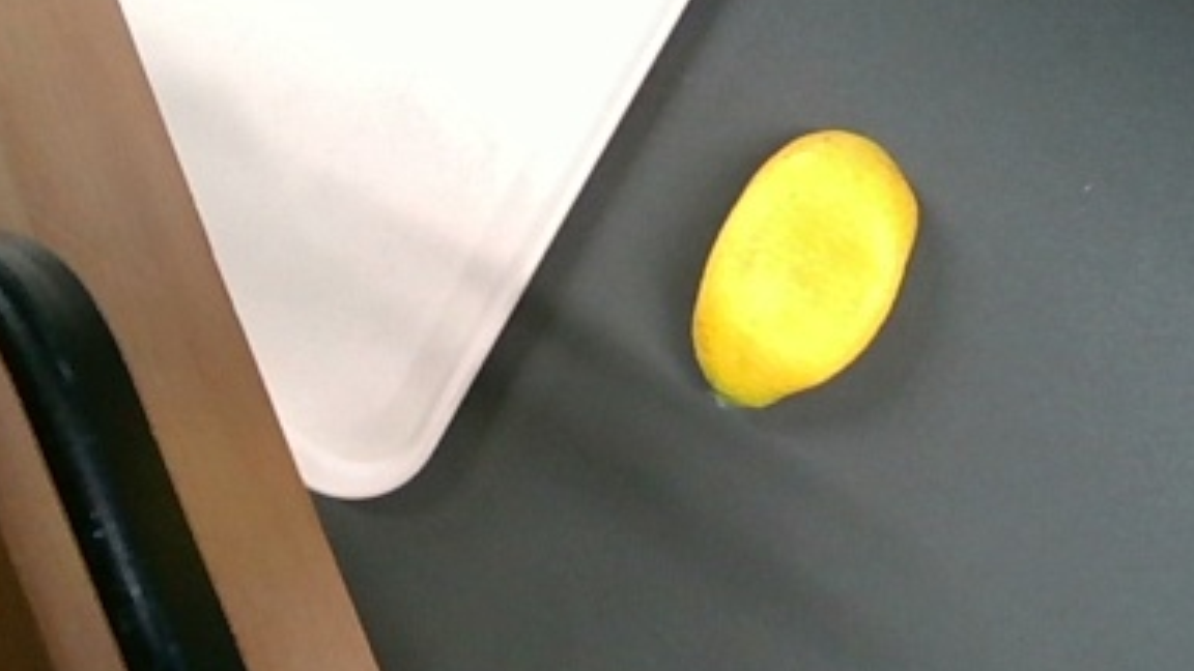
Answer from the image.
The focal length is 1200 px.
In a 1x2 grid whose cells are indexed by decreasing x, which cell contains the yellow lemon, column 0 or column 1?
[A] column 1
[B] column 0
B
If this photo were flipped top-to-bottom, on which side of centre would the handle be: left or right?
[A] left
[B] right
A
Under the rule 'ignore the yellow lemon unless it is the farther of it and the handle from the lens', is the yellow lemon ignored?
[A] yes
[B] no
B
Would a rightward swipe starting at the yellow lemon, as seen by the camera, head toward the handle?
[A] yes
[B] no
B
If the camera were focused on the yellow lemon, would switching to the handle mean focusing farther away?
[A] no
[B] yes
A
